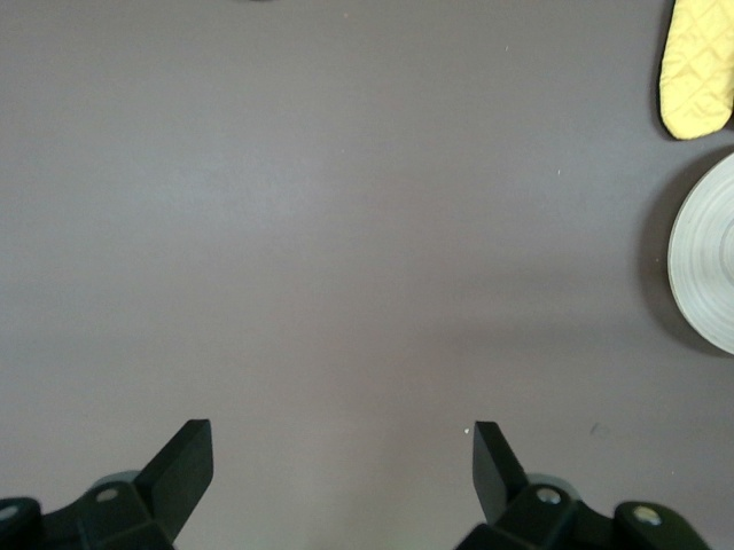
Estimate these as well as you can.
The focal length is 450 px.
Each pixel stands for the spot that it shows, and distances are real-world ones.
What's the distance between the spot at (491, 321) and the spot at (120, 163)? Tell me briefly. Straight line: 56.8 cm.
Can you estimate how far the spot at (596, 429) is from the spot at (631, 419)? Tell me briefly. About 5.2 cm apart.
How far is the spot at (631, 419) from me, looking through this camera? Tell me briefly. Close to 65.0 cm.
Compute the depth of the spot at (423, 527) in camera coordinates. Tell me briefly. 67.9 cm.
